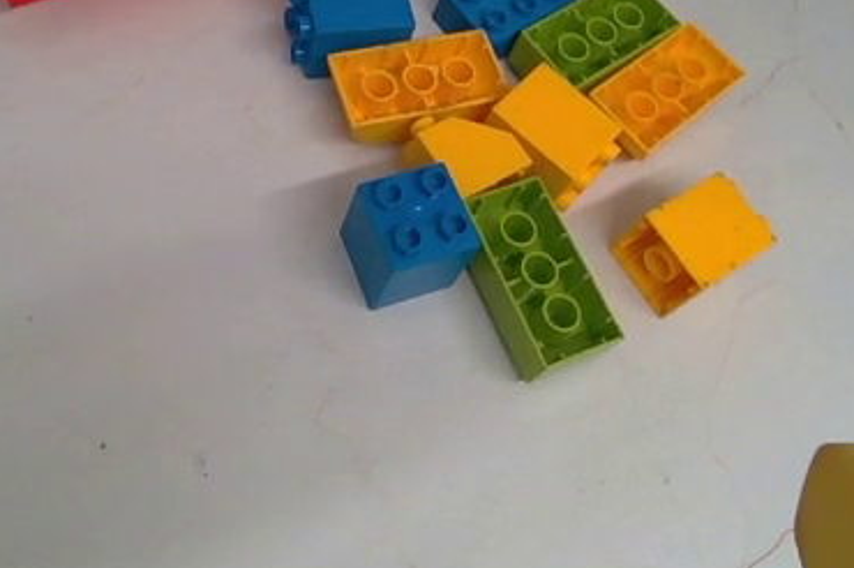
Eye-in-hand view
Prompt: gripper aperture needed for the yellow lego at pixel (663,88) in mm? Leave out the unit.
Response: 32

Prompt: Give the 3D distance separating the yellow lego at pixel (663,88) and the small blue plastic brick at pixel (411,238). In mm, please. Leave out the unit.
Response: 137

